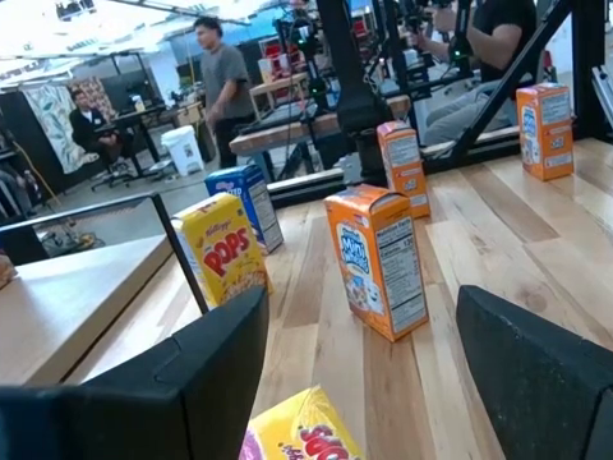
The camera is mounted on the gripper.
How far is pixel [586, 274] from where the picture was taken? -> about 362mm
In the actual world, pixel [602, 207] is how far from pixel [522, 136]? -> about 182mm
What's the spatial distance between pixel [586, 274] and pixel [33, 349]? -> about 419mm
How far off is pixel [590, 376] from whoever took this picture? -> about 59mm
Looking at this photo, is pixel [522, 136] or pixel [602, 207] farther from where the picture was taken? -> pixel [522, 136]
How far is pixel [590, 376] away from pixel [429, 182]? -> about 661mm
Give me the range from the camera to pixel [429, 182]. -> about 690mm
